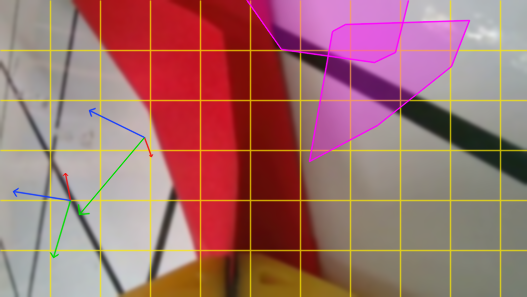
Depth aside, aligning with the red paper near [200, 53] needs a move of 0.3 inches left and 1.3 inches up.
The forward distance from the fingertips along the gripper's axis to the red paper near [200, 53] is 1.5 inches.
